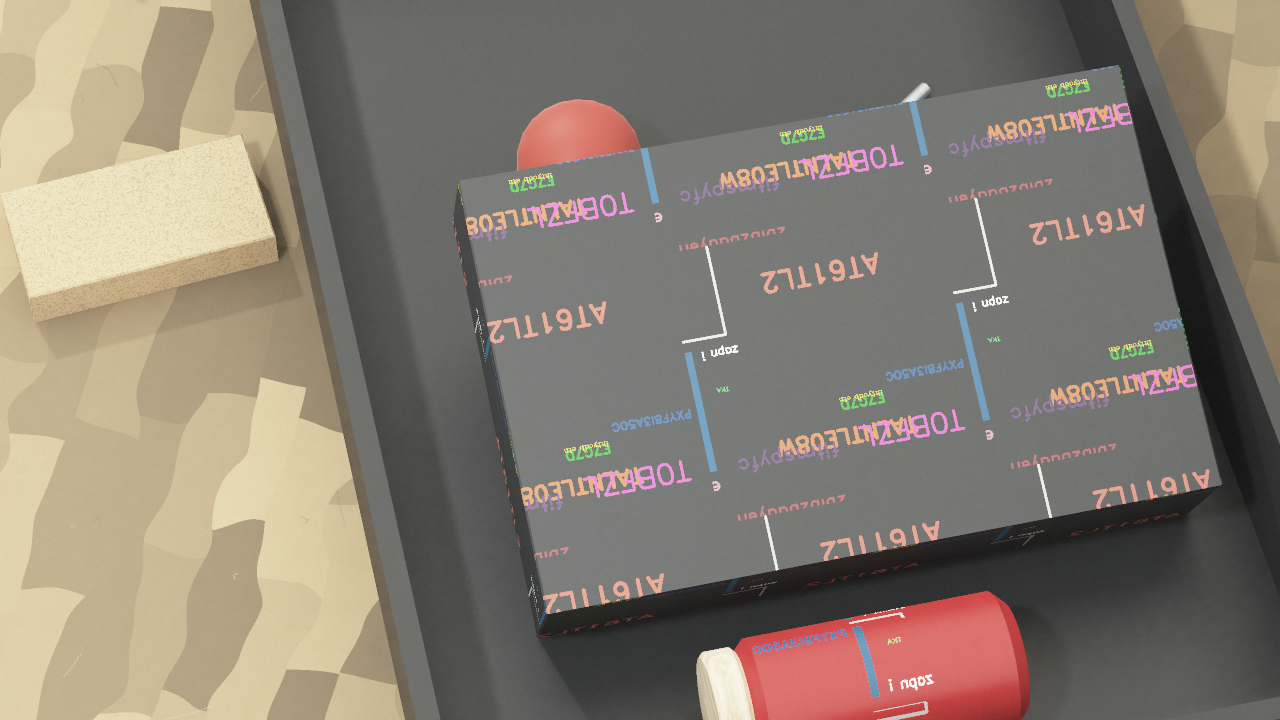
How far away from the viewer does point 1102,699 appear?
1620 mm

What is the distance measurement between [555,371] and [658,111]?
0.237 m

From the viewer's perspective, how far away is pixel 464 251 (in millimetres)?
1643

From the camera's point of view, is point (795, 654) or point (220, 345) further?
point (220, 345)

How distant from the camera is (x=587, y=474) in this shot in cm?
158.8

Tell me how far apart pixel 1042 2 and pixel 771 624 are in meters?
0.379

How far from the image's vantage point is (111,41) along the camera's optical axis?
5.962 ft

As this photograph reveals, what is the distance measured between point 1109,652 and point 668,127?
13.59 inches

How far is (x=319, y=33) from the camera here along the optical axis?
181.8 cm

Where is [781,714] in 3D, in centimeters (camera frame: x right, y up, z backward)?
(5.9, -14.8, -155.3)

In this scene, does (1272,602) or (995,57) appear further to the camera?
(995,57)

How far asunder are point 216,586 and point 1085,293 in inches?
15.94

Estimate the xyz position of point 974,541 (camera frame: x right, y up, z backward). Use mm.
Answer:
(146, -79, -1622)

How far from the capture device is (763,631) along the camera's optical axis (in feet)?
5.370

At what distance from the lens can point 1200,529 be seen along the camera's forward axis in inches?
65.69

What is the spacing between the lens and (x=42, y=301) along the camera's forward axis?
171.3 centimetres

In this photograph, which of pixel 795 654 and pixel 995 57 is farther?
pixel 995 57
